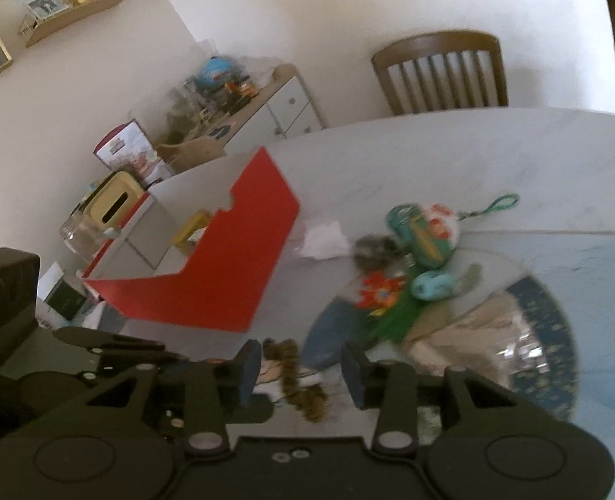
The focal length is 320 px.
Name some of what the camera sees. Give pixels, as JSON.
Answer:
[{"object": "scrunchie", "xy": [296, 378]}]

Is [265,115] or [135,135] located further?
[265,115]

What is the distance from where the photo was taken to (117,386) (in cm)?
7.1

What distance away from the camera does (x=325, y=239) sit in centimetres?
35.1

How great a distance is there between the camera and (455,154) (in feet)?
1.282

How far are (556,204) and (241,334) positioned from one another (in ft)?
1.228

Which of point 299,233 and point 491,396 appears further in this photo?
point 299,233

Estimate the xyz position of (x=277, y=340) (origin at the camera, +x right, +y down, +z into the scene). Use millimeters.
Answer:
(-30, 90, 310)

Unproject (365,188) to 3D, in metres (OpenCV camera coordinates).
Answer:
(0.078, -0.082, 0.419)

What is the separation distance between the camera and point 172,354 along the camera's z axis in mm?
199

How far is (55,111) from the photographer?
656mm

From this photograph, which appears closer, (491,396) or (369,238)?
(491,396)

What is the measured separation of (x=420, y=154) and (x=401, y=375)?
0.402 meters

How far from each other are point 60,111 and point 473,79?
130.6cm

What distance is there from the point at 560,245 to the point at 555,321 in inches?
3.25

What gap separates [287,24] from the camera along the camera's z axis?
991 millimetres

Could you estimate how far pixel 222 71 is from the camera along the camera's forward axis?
1.088 metres

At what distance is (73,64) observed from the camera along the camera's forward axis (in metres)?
0.679
